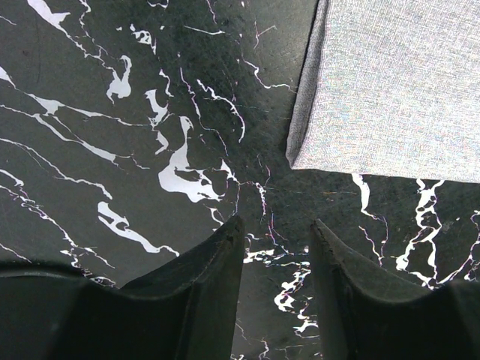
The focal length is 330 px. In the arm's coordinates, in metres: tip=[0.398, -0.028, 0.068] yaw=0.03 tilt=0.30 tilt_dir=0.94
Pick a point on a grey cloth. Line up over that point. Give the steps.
Grey cloth: at (427, 104)
Spot straight below the gripper: (258, 161)
Gap right in the image ≈ 0.099 m
Gap up in the image ≈ 0.030 m
Image right, in the arm's axes = (cos(yaw), sin(yaw)) = (cos(0.03), sin(0.03)) = (1.000, 0.030)
Image up, in the arm's axes = (-sin(yaw), cos(yaw)) = (-0.030, 1.000)
Move = gap right × image right + gap up × image up = 0.099 × (1.000, 0.030) + 0.030 × (-0.030, 1.000) = (0.098, 0.033) m
Target = tip + move = (0.398, -0.028) + (0.098, 0.033) = (0.496, 0.005) m
Distance to move = √(0.098² + 0.033²) = 0.103 m
Lined up already (within 0.02 m)? 0.103 ≥ 0.02, so no
